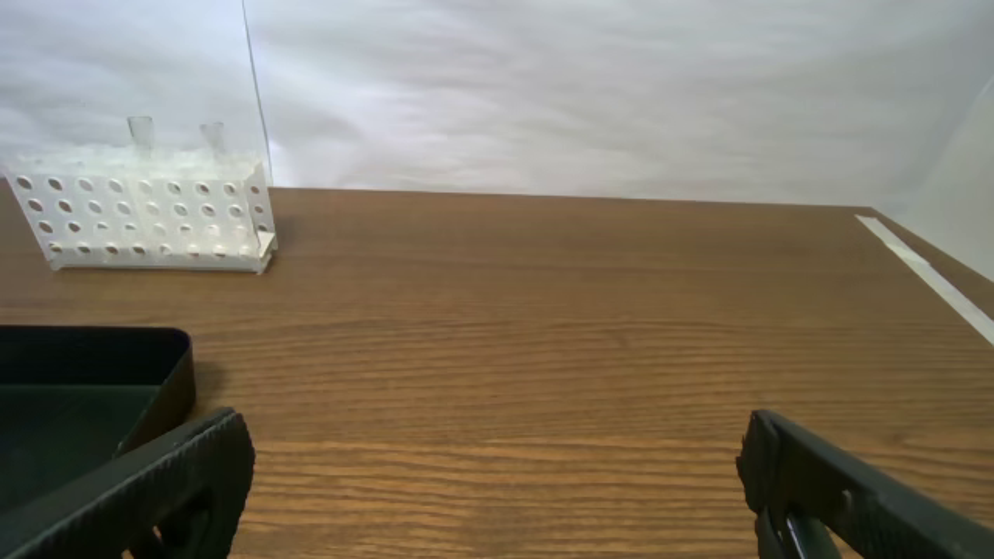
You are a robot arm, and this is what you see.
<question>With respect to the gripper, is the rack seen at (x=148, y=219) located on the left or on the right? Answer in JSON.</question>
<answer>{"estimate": "left"}</answer>
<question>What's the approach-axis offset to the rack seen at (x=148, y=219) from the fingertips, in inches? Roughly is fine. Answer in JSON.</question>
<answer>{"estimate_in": 11}</answer>
